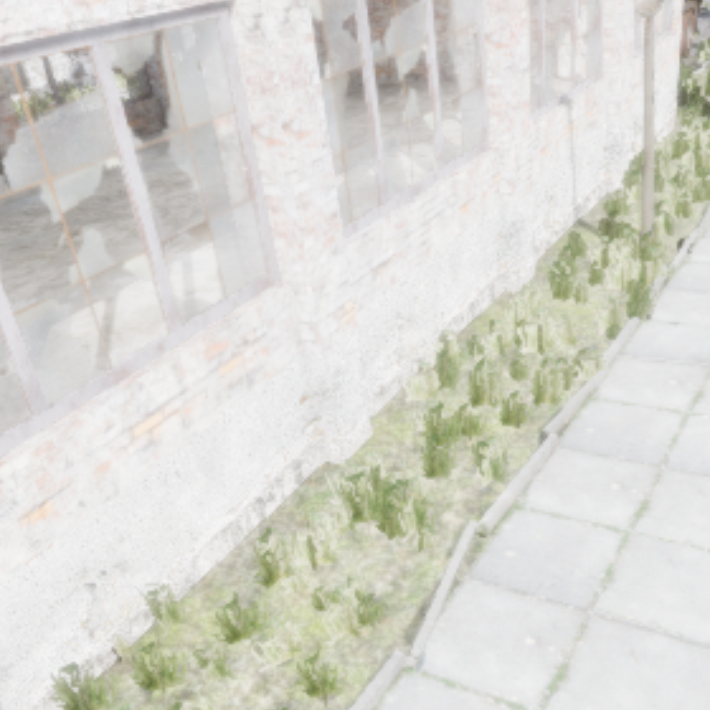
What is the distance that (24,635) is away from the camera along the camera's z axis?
5.22 metres

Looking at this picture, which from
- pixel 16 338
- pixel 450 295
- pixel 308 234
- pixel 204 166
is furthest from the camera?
pixel 204 166

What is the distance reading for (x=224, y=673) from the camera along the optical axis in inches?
220

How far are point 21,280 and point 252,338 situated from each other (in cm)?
519

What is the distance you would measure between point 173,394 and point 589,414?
13.9 feet

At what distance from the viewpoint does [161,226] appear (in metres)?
12.1

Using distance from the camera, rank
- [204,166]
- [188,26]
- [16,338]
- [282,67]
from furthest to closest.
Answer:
[188,26]
[204,166]
[282,67]
[16,338]

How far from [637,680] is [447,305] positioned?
554 cm

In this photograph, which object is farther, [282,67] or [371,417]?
[371,417]

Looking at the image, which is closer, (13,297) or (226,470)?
(226,470)

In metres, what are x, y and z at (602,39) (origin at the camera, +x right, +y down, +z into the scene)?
(4.00, -4.99, 13.62)

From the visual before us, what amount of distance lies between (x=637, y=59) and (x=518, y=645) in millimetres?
12588

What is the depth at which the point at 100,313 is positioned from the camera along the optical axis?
30.2 feet

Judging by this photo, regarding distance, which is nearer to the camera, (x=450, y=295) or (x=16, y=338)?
(x=16, y=338)

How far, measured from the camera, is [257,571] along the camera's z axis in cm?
663

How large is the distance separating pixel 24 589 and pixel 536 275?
844 centimetres

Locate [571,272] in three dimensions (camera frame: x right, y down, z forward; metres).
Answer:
(3.02, -1.08, 11.38)

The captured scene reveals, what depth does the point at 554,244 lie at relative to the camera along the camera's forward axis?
1268 centimetres

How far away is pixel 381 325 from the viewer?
340 inches

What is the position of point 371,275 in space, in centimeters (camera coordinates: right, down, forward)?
(18, -76, 833)

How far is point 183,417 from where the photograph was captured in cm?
627

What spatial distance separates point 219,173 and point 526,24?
6.31m

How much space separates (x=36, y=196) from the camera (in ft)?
49.2
